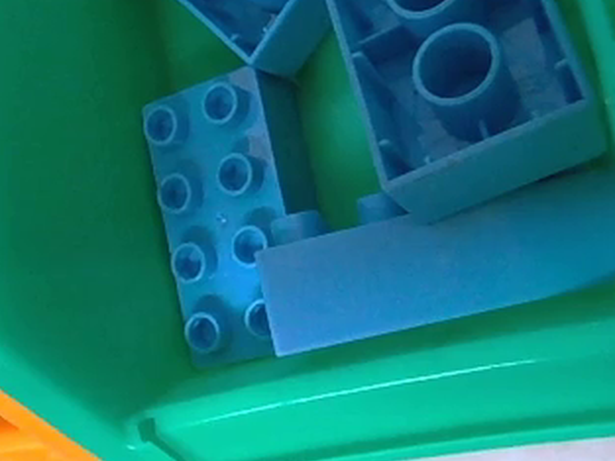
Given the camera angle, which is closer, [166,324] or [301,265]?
[301,265]

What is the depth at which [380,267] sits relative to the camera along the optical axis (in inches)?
5.25

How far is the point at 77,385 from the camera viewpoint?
145 millimetres

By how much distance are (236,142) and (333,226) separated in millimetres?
30

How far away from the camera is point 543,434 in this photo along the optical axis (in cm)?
13.3

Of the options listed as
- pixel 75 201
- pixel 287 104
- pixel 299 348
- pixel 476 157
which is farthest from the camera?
pixel 287 104

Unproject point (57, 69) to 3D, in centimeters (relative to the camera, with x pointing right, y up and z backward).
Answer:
(-5.3, 3.4, -16.5)

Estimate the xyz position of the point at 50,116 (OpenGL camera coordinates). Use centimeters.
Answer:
(-5.3, 2.3, -15.8)

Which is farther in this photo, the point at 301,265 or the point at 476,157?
the point at 301,265

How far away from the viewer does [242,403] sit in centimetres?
14.6

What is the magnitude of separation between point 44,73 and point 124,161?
2.7 centimetres

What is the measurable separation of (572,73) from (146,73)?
0.380ft

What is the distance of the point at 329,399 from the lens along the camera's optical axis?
5.49 inches

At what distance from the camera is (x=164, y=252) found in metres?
0.181

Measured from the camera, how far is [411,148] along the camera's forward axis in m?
0.123

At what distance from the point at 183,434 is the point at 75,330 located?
30 mm

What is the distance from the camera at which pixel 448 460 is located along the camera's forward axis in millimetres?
175

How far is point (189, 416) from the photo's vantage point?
15.1 centimetres

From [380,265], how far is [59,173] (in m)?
0.069

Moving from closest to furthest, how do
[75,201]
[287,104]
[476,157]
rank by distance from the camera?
[476,157]
[75,201]
[287,104]

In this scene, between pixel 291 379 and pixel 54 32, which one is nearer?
pixel 291 379

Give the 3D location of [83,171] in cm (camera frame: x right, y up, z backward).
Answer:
(-4.7, 1.2, -16.3)

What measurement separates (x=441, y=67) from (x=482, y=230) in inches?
1.10
